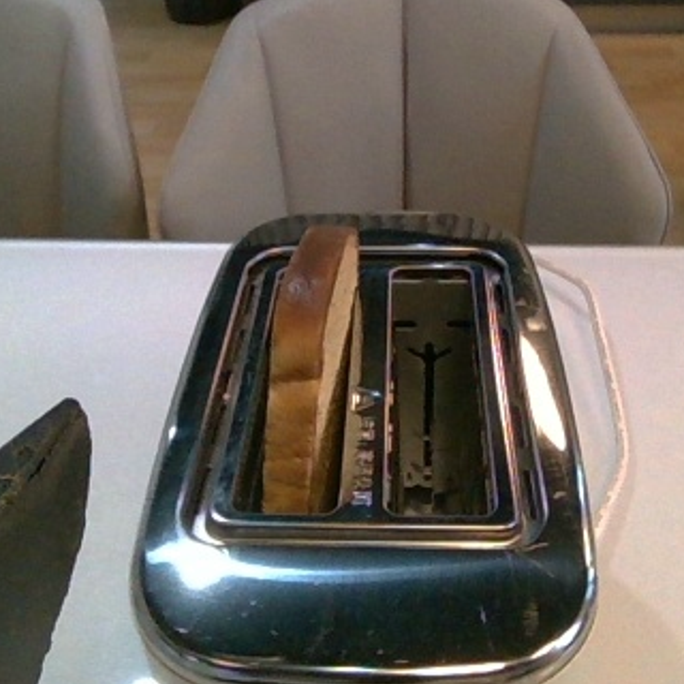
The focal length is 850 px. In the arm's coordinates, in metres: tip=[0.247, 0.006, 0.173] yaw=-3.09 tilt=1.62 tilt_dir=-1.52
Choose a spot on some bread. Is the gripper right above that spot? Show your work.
Bread: at (315, 366)
Where the gripper would land: below the picture
Gap right in the picture ≈ -0.030 m
Gap up in the picture ≈ 0.168 m
Picture right, in the arm's axes = (cos(yaw), sin(yaw)) = (cos(-3.09), sin(-3.09)) = (-0.999, -0.052)
Picture up, in the arm's axes = (-sin(yaw), cos(yaw)) = (0.052, -0.999)
Move = gap right · picture right + gap up · picture up = -0.030 · (-0.999, -0.052) + 0.168 · (0.052, -0.999) = (0.039, -0.166) m
Goal = tip + move = (0.247, 0.006) + (0.039, -0.166) = (0.286, -0.160) m
Length of the move = √(0.039² + (-0.166)²) = 0.171 m
Lined up (within 0.02 m)? 0.171 ≥ 0.02, so no
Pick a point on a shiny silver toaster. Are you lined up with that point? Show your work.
Shiny silver toaster: at (368, 516)
Where the gripper would land: below the picture
Gap right in the picture ≈ -0.012 m
Gap up in the picture ≈ 0.133 m
Picture right, in the arm's axes = (cos(yaw), sin(yaw)) = (cos(-3.09), sin(-3.09)) = (-0.999, -0.052)
Picture up, in the arm's axes = (-sin(yaw), cos(yaw)) = (0.052, -0.999)
Move = gap right · picture right + gap up · picture up = -0.012 · (-0.999, -0.052) + 0.133 · (0.052, -0.999) = (0.019, -0.132) m
Goal = tip + move = (0.247, 0.006) + (0.019, -0.132) = (0.266, -0.126) m
Length of the move = √(0.019² + (-0.132)²) = 0.133 m
Lined up (within 0.02 m)? 0.133 ≥ 0.02, so no
